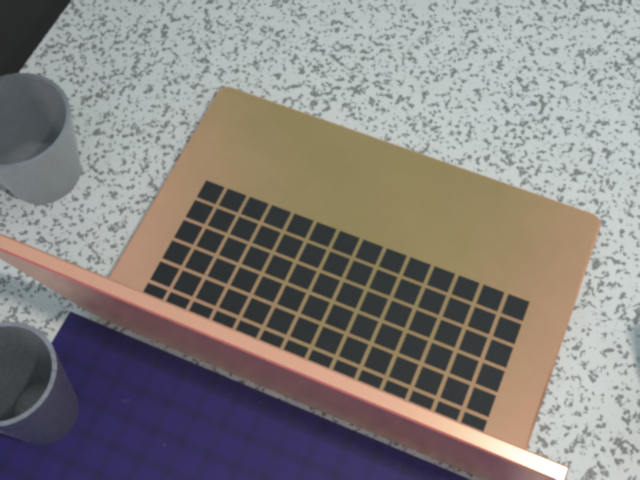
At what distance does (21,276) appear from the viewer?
667 mm

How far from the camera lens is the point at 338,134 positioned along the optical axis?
2.307 ft

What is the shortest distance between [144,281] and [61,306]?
66mm

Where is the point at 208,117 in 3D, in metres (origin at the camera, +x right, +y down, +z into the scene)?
(-0.091, -0.100, 0.713)

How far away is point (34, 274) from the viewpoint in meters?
0.51

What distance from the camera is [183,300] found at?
0.64 metres

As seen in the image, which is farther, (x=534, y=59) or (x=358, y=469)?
(x=534, y=59)

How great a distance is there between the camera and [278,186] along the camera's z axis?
683 millimetres

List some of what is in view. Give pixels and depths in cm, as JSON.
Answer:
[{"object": "cup", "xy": [31, 134], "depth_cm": 70.5}]

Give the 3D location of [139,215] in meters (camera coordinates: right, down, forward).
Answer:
(-0.142, -0.019, 0.688)

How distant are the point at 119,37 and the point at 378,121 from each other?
0.24m

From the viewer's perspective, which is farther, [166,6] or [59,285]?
[166,6]

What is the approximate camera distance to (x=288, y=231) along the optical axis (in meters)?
0.66

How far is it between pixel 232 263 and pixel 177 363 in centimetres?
8.4

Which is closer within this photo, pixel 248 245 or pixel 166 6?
pixel 248 245

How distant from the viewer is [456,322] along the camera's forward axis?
2.064 ft

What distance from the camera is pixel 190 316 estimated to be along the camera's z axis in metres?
0.43

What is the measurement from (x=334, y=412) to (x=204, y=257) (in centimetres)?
16.2
